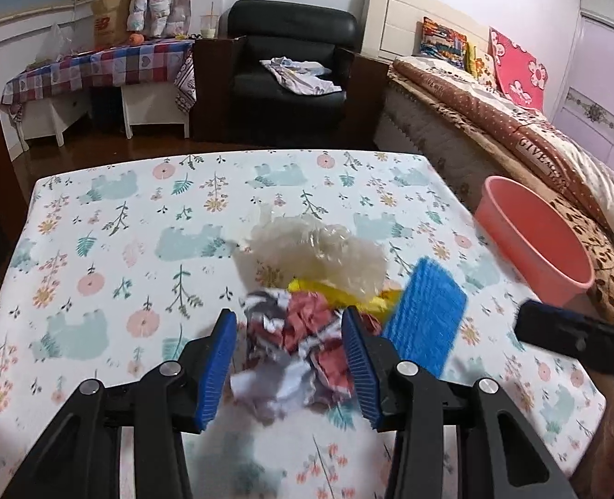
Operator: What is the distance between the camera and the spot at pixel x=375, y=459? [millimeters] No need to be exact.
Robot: About 125 mm
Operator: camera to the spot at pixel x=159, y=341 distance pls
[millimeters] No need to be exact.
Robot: About 154 mm
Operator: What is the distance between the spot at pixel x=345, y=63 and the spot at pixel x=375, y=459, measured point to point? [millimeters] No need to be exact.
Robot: About 1488 mm
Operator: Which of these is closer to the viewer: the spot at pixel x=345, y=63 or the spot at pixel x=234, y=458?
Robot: The spot at pixel x=234, y=458
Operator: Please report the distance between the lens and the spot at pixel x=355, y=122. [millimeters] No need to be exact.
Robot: About 1287 mm
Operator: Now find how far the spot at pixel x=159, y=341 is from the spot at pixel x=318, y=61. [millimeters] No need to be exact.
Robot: About 1692 mm
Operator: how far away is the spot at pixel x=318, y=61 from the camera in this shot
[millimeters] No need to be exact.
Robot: About 1391 mm
